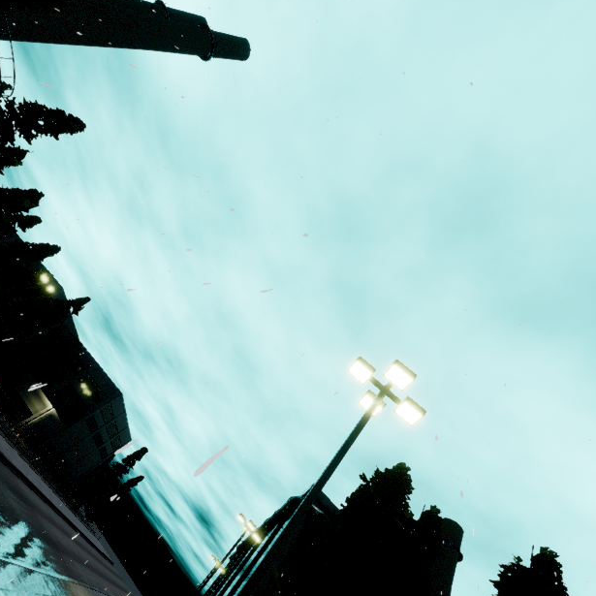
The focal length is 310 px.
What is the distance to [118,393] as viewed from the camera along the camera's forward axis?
6086 centimetres

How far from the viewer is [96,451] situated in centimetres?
6758

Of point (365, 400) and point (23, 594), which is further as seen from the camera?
point (23, 594)

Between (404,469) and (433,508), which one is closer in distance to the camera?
(433,508)

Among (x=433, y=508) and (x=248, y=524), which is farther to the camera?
(x=248, y=524)

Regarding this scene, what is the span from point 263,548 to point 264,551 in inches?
10.3

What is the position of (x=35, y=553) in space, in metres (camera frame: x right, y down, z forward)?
(-14.57, 14.24, 17.27)

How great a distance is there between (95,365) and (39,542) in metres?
50.1

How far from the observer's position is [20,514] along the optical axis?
19.9 m

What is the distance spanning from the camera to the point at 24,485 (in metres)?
28.0

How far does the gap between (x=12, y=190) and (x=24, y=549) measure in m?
48.3

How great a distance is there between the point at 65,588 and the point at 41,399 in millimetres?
42921

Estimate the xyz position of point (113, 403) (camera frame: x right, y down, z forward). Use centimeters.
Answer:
(-3635, 2097, 6143)

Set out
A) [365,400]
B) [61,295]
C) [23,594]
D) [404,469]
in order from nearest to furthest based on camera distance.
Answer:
[365,400], [23,594], [404,469], [61,295]

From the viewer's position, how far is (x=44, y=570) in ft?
50.2

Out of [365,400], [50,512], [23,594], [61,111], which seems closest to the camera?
[365,400]

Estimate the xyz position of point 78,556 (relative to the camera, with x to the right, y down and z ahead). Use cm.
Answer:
(-2220, 2633, 3158)

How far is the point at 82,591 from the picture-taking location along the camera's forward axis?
68.6ft

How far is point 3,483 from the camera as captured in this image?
20.7 m

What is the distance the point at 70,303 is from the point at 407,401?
48.7 metres

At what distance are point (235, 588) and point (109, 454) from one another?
59.7 m

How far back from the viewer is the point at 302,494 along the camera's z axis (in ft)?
94.0

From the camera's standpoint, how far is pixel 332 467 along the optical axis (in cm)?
739
